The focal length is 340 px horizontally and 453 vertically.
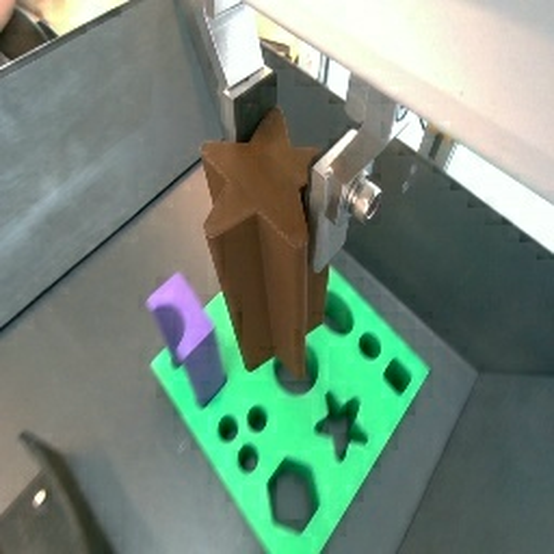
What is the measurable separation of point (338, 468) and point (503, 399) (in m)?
0.214

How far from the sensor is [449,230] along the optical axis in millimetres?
386

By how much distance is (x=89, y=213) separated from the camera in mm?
505

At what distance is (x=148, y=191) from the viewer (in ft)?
1.804

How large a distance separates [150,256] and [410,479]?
416 mm

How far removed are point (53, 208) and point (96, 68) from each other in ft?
0.559

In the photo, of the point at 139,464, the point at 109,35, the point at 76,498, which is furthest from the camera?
the point at 109,35

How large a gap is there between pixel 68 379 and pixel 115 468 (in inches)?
4.45

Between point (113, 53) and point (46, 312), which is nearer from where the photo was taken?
point (46, 312)

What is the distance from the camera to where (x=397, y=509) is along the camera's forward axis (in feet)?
1.227

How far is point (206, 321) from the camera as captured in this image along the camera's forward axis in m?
0.300

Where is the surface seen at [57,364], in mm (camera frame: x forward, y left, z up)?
(437, 279, -86)

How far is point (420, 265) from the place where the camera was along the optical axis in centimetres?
43.5

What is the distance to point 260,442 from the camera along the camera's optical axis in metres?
0.354

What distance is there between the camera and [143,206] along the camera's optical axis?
0.549 metres

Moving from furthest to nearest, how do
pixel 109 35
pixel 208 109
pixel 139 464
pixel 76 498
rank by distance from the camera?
1. pixel 208 109
2. pixel 109 35
3. pixel 139 464
4. pixel 76 498

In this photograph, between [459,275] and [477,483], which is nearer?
[477,483]

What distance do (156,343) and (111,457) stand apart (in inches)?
4.54

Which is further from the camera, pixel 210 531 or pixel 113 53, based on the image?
pixel 113 53

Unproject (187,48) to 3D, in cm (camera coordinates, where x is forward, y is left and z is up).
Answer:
(57.4, 14.3, 29.3)

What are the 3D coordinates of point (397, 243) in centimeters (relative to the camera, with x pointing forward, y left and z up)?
(44.7, -16.8, 3.3)

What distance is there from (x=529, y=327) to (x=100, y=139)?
595 millimetres

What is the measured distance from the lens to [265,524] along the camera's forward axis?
32.2 cm
